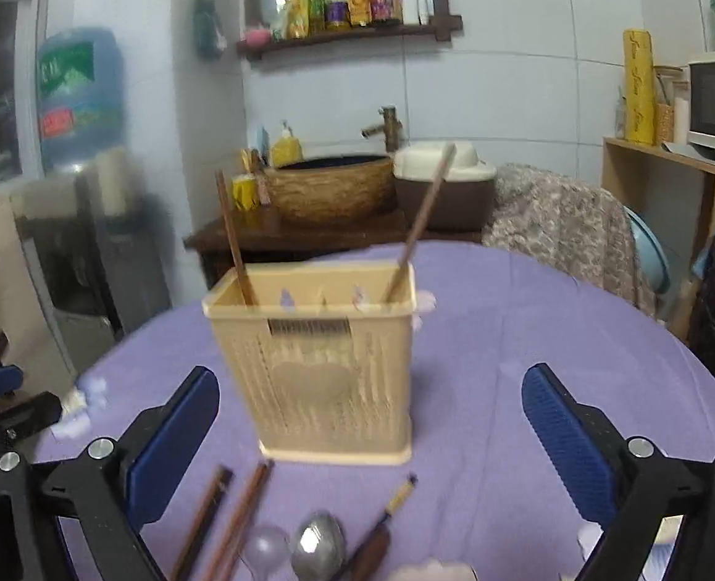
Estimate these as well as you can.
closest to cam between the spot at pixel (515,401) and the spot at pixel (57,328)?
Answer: The spot at pixel (515,401).
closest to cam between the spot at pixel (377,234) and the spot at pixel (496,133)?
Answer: The spot at pixel (377,234).
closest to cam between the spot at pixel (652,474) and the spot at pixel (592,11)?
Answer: The spot at pixel (652,474).
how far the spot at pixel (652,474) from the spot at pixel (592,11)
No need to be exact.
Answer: 144 cm.
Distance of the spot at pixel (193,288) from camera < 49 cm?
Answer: No.
